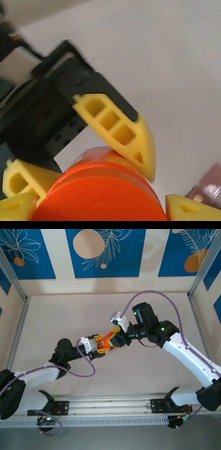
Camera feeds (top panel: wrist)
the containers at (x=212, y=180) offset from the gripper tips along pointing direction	187 millimetres
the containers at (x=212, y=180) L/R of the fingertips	right
